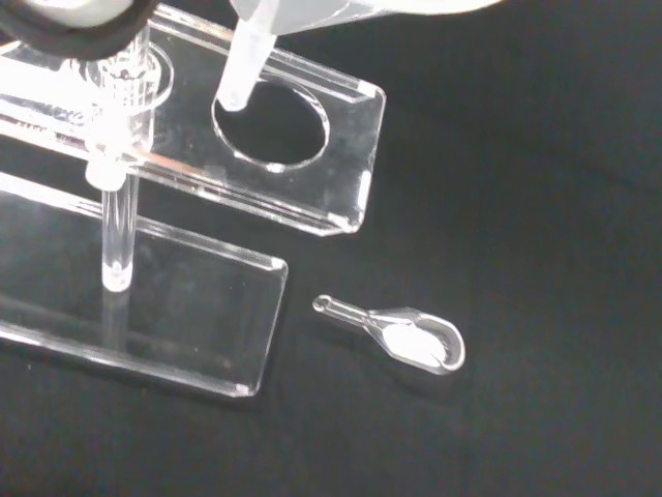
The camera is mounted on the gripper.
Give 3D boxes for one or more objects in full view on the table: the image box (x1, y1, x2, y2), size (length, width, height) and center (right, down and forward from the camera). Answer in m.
- clear glass scoop: [313, 295, 465, 376]; [0.104, 0.032, 0.018]; [0.039, 0.056, 0.417] m

